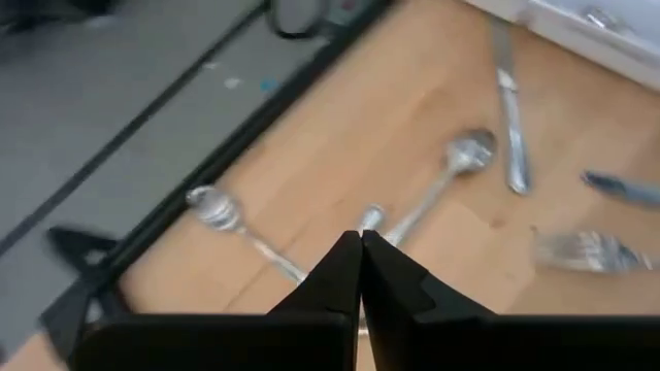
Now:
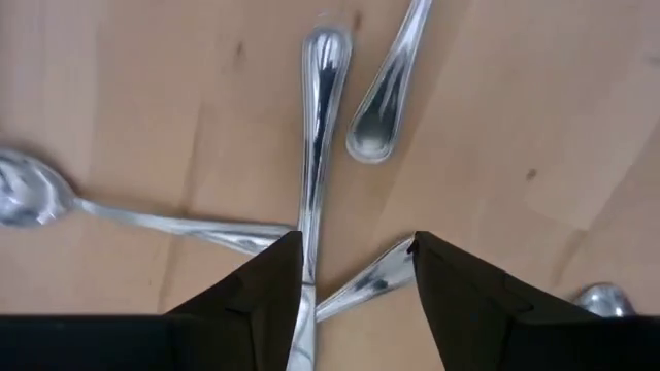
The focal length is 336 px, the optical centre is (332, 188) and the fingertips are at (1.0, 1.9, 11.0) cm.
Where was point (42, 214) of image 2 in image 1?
[224, 226]
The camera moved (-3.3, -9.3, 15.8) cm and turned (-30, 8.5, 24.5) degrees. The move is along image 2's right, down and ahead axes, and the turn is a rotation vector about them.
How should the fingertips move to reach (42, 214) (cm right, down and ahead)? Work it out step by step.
Same point in image 1: (224, 226)
Lens distortion: small
Without the rotation = (224, 226) rotated by (30, -8.5, -24.5) degrees = (149, 104)
Disparity in y = 104 − 214 = -110 px
Pixels from centre = 104 − 188 = -84 px
Depth = (focal length × move down − pixels from centre × move ahead) ÷ disparity = (336 × (-9.3) − (-84) × 15.8) ÷ (-110) = (-3124.8 − (-1327.2)) ÷ (-110) = -1797.6 ÷ (-110) = 16.3 cm
Right of the camera ≈ -14.3 cm
Down from the camera ≈ 1.3 cm
From the fingertips = (right, down, depth) − fingertips = (-14.3, 1.3, 16.3) − (1.0, 1.9, 11.0) = (-15.3, -0.6, 5.3) cm
Between the fingers? no
